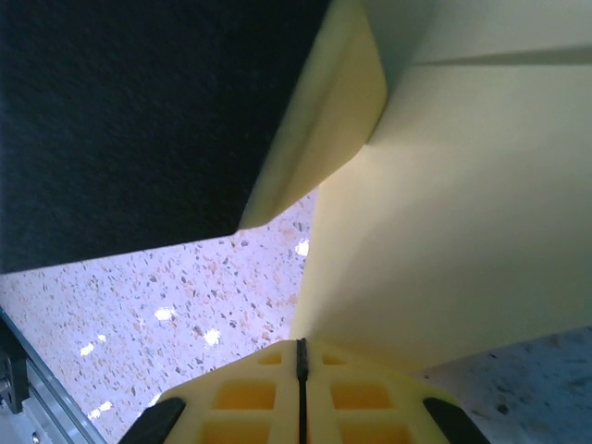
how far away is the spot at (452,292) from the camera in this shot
Approx. 7.7 centimeters.
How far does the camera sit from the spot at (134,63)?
Approx. 3.6 centimeters.
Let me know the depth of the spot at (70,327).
Approx. 21.4 centimeters.
